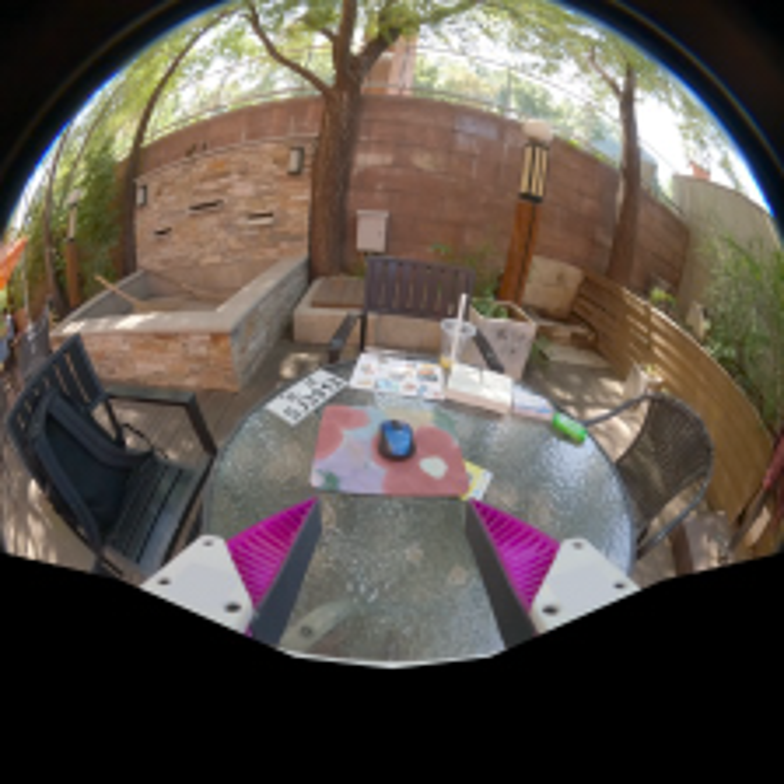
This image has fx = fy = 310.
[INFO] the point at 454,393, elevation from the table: 21 mm
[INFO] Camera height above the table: 392 mm
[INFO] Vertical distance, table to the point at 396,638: 0 mm
